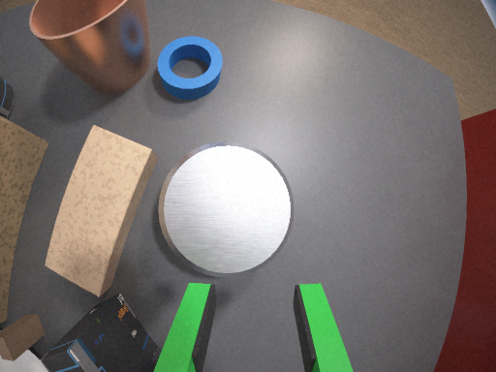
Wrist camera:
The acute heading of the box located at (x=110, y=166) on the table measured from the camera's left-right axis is 68°.
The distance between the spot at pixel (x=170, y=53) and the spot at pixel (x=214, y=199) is 0.116 meters.
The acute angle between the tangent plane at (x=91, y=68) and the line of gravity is 4°.
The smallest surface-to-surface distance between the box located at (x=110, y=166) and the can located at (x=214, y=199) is 0.017 meters.
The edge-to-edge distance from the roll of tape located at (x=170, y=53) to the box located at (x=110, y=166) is 0.049 meters.
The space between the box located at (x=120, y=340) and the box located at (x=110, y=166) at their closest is 0.008 meters.
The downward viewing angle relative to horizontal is 78°.
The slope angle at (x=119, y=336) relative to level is 90°.
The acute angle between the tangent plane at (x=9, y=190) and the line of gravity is 0°.
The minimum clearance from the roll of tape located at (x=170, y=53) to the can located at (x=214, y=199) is 0.046 meters.
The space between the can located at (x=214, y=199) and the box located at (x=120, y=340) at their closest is 0.062 meters.
